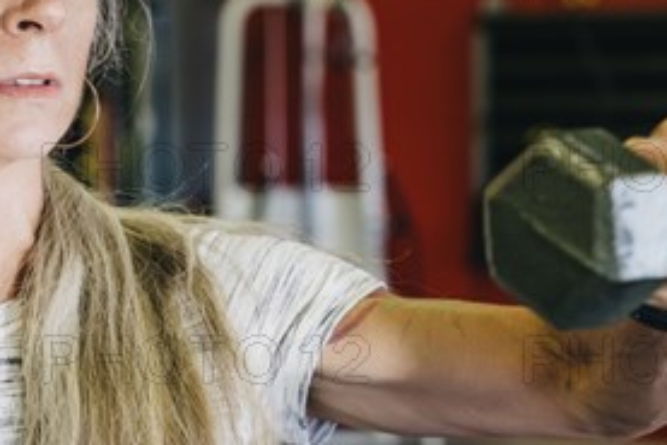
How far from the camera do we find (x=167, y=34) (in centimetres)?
513

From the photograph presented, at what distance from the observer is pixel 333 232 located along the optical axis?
4793 millimetres

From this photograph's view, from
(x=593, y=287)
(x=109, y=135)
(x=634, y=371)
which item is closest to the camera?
(x=593, y=287)

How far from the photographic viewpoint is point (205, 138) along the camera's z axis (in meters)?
5.52

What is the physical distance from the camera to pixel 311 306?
3.54 feet

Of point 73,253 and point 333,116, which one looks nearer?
point 73,253

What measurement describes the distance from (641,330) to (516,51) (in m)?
4.56

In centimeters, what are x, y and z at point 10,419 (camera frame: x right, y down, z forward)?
(-24, 14, 103)

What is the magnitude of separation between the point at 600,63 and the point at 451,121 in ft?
2.38

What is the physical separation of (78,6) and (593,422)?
0.48m

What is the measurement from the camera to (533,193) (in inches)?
26.1

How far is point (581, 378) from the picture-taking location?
991 mm

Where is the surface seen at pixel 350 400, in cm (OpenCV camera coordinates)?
(1, 14, 111)

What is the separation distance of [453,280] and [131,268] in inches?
171

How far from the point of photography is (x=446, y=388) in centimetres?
106

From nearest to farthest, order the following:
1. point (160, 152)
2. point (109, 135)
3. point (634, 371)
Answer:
1. point (634, 371)
2. point (109, 135)
3. point (160, 152)

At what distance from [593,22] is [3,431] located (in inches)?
173

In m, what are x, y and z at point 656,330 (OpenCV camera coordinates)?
(0.20, 0.07, 0.88)

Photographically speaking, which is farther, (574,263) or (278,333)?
(278,333)

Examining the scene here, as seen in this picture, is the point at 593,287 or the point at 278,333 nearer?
the point at 593,287

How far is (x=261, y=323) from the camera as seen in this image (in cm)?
109

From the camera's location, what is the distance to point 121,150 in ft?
10.1

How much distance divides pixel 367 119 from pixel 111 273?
12.2 feet
